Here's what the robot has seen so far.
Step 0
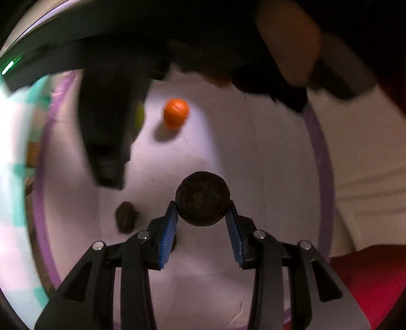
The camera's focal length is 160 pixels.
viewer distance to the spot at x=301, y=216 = 17.7 centimetres
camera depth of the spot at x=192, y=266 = 17.2 centimetres
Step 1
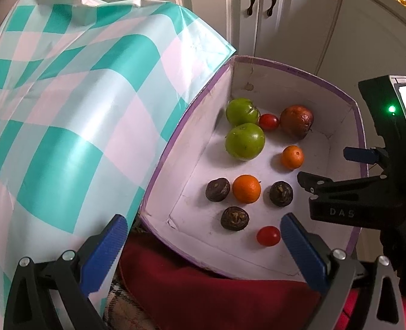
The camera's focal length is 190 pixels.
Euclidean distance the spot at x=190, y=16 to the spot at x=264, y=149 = 25.0 centimetres
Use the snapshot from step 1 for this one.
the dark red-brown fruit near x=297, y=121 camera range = 28.5 centimetres
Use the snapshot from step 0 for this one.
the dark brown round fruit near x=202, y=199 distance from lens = 10.5 centimetres
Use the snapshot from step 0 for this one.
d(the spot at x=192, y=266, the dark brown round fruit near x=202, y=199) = 12.6 centimetres
